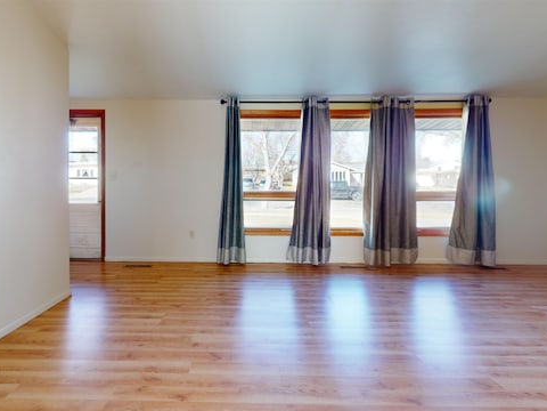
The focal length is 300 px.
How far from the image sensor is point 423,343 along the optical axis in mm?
2207

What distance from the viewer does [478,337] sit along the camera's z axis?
2.34m

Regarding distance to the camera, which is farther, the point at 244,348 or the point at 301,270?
the point at 301,270

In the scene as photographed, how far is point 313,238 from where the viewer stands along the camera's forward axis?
4.39 metres

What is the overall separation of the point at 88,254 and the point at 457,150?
227 inches

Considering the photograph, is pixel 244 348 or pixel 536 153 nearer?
pixel 244 348

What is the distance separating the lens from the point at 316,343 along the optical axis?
2.13m

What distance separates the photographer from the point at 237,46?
2.85 m

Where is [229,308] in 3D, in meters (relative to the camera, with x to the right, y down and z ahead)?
(-0.40, 0.92, 2.69)

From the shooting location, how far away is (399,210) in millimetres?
4474

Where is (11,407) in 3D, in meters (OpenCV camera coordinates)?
(-1.23, 0.95, 1.32)

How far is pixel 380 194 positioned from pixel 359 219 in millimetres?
523

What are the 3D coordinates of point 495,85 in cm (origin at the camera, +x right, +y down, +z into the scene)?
(276, -152, 416)

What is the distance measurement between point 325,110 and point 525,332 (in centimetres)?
322

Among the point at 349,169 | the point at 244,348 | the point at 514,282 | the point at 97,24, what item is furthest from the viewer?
the point at 349,169

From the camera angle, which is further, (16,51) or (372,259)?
(372,259)

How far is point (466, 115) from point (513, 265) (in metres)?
2.23

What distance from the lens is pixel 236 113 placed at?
4321mm

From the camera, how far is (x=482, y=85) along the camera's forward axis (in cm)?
416

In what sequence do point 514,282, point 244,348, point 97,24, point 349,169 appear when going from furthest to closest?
point 349,169, point 514,282, point 97,24, point 244,348

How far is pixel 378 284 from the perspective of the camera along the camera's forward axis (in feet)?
11.8

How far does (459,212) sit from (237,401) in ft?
14.0

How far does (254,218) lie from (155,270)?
1.60m
